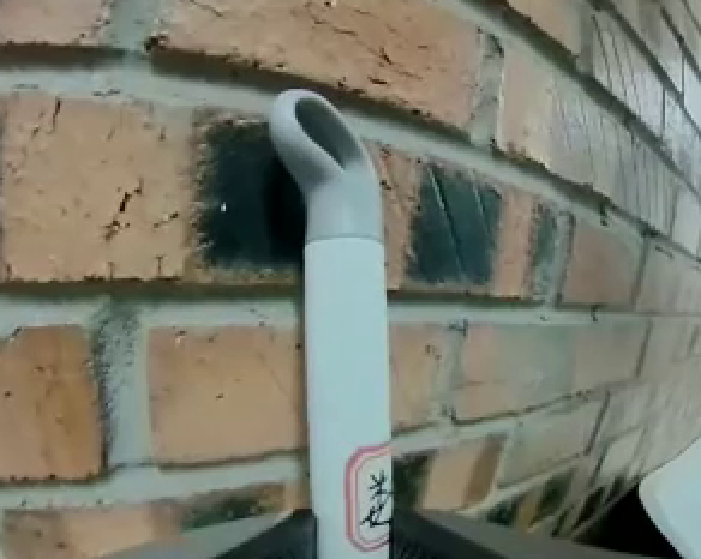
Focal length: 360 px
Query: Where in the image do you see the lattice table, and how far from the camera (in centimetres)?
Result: Not found.
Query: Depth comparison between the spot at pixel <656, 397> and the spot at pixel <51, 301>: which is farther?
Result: spot at pixel <656, 397>
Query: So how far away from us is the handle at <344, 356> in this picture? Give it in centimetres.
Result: 9.7
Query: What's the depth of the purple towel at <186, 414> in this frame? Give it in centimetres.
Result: Not in the image.
